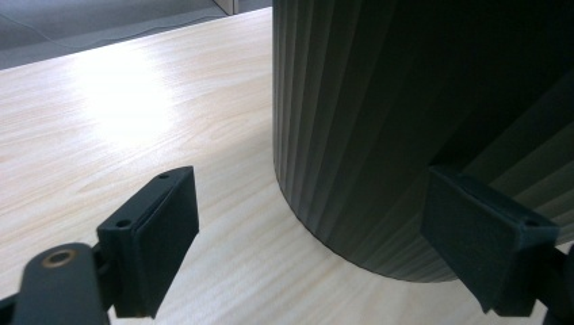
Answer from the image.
Question: For this image, determine the depth of the spot at (505, 67). Measure in metres.
Answer: 0.061 metres

Question: For this image, determine the depth of the spot at (348, 306). Measure in metres.
Answer: 0.174 metres

Question: For this image, determine the depth of the spot at (37, 176). Measure in metres.
Answer: 0.205 metres

Question: For this image, determine the depth of the spot at (557, 85). Measure in metres.
Answer: 0.061 metres

Question: For this image, determine the depth of the spot at (473, 306). Measure in metres.
Answer: 0.180 metres

